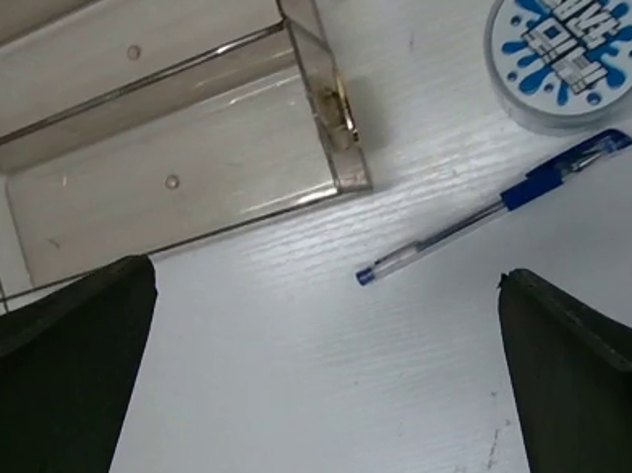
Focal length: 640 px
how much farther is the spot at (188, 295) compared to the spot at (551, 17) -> 13.5 cm
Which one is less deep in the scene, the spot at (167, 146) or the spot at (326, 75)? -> The spot at (326, 75)
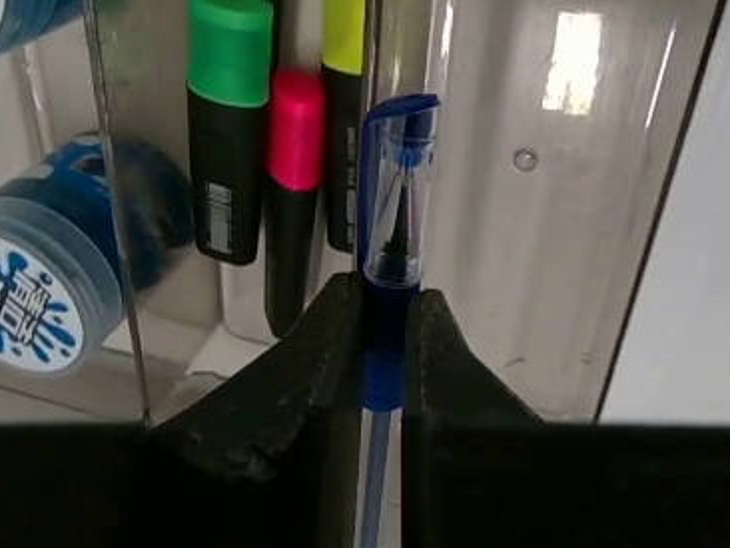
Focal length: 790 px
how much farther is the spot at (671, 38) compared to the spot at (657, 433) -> 18.9 cm
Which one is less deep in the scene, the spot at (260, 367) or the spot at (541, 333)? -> The spot at (260, 367)
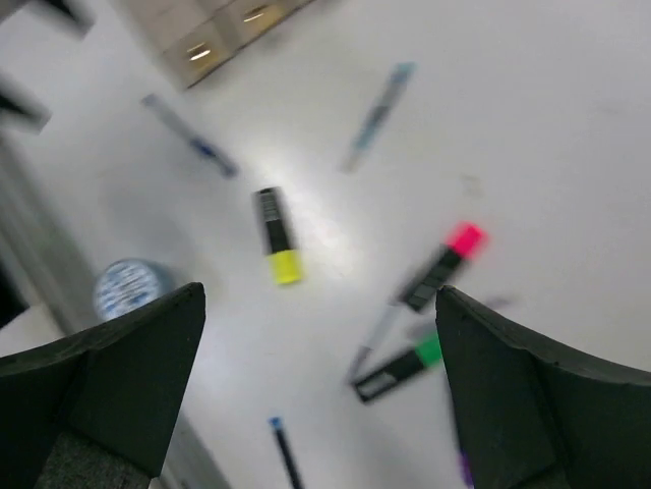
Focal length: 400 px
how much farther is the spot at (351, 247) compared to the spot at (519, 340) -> 33.6 cm
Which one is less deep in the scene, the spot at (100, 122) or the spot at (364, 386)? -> The spot at (364, 386)
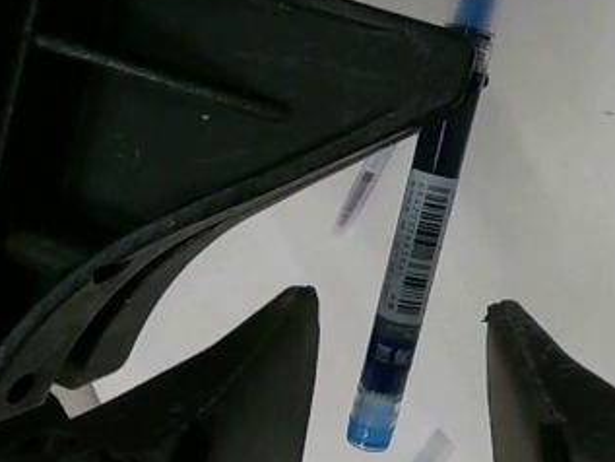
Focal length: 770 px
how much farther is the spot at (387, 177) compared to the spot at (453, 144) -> 27.6 cm
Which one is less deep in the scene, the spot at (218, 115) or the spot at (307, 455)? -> The spot at (218, 115)
